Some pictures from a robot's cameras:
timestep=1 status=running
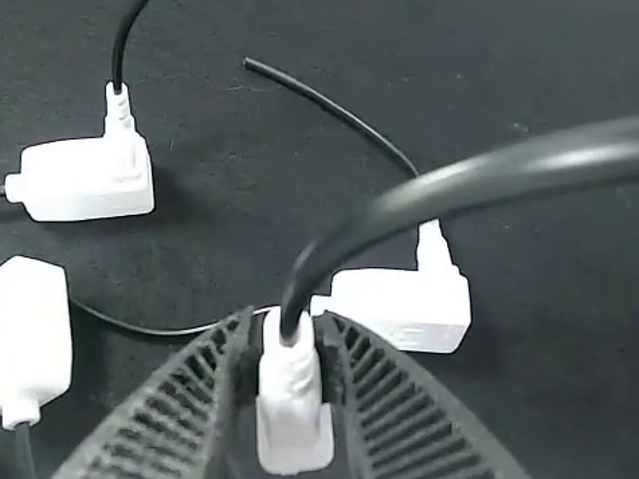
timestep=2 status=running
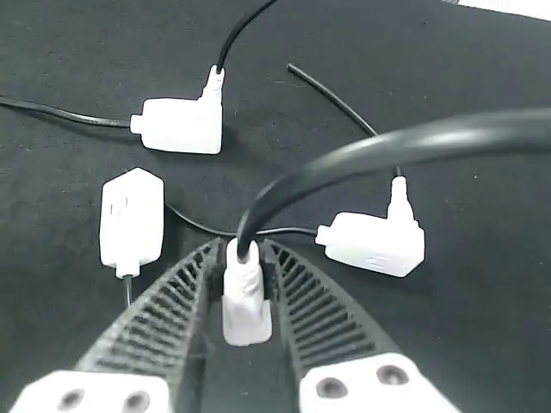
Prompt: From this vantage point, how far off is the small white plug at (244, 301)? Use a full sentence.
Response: The small white plug at (244, 301) has a depth from the camera of 11.9 cm.

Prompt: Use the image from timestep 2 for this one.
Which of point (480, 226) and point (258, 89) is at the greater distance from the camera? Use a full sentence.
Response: Of the pair point (480, 226) and point (258, 89), the one farther out is point (258, 89).

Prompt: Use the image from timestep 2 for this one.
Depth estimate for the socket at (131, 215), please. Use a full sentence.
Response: The socket at (131, 215) has a depth from the camera of 20.3 cm.

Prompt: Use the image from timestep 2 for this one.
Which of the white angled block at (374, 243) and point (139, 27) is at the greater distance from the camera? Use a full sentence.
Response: Of the white angled block at (374, 243) and point (139, 27), the one sitting further away is point (139, 27).

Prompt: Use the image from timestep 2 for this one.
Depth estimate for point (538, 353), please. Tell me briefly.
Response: From the lens, point (538, 353) is about 21.2 cm away.

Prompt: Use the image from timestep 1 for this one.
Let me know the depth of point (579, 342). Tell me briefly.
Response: Looking through the camera, point (579, 342) is about 23.2 cm away.

